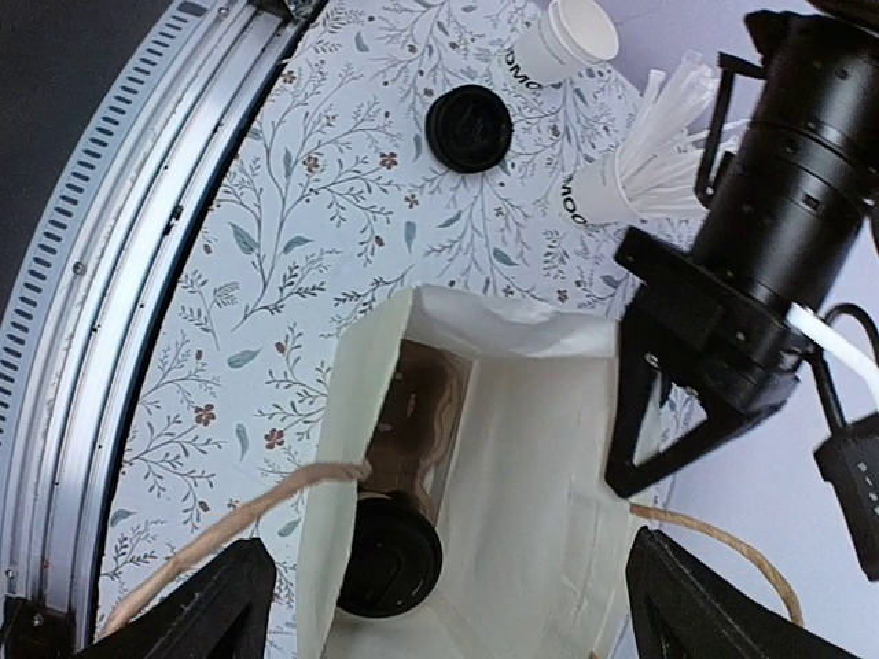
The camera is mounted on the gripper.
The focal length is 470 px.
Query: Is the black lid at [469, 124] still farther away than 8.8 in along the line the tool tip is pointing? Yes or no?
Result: yes
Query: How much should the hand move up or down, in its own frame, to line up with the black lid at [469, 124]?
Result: 0.084 m up
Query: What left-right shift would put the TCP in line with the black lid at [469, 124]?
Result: 0.028 m right
